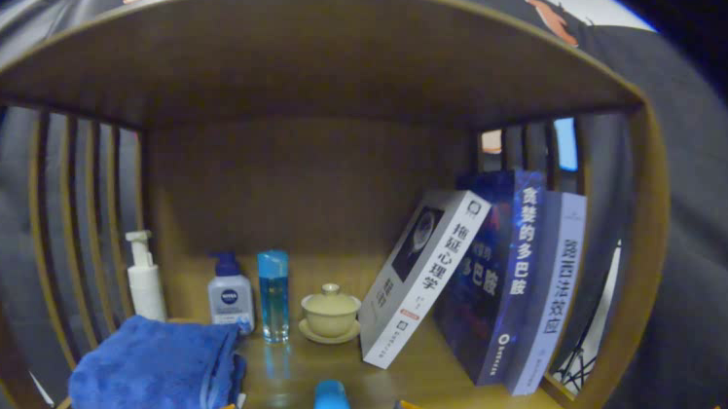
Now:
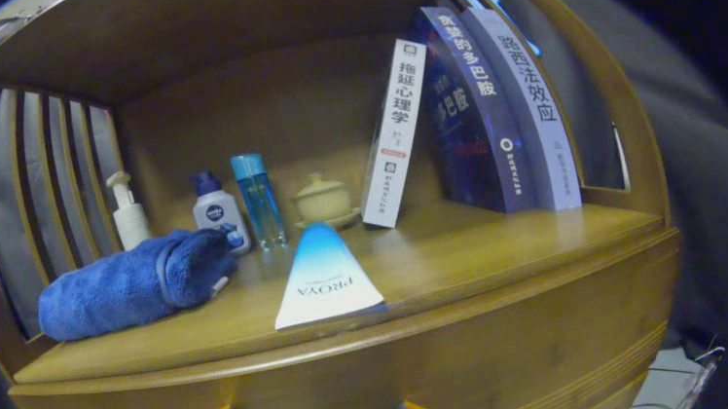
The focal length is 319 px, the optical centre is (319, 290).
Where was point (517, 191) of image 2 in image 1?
[492, 372]
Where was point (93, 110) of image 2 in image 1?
[123, 135]
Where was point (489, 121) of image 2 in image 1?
[502, 317]
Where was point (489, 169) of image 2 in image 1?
[480, 348]
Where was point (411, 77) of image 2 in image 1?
[459, 243]
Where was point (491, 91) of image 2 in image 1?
[520, 290]
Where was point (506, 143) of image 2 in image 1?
[504, 338]
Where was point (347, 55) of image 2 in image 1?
[404, 150]
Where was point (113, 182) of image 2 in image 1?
[133, 239]
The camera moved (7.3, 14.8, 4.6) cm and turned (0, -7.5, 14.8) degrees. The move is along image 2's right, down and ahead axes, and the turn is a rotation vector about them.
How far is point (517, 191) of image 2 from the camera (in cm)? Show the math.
Match in image 1: (492, 372)
Lens distortion: too large to triangulate
Estimated depth ≈ 23.2 cm
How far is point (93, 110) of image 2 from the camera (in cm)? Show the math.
Match in image 1: (123, 135)
Lens distortion: too large to triangulate
Estimated depth ≈ 32.7 cm
